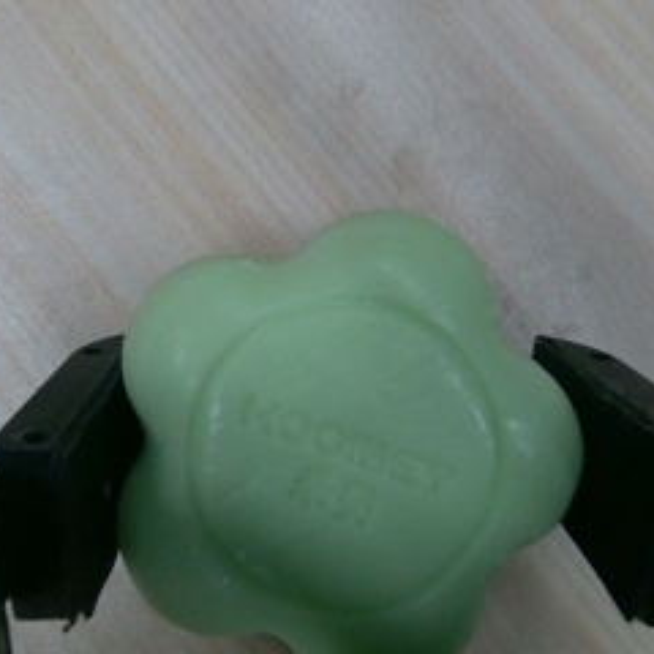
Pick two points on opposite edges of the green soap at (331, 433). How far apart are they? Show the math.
True size ~ 5.0 cm
Edges: (148, 433), (576, 433)
Size in the image = 576 - 148 = 428 px
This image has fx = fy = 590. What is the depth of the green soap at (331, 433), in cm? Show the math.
Depth = focal length * true size / size in the image = 590 * 5.0 / 428 = 6.9 cm
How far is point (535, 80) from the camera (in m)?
0.109
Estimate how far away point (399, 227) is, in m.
0.067
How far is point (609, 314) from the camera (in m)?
0.110
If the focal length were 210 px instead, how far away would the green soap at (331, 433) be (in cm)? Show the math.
Depth = focal length * true size / size in the image = 210 * 5.0 / 428 = 2.5 cm
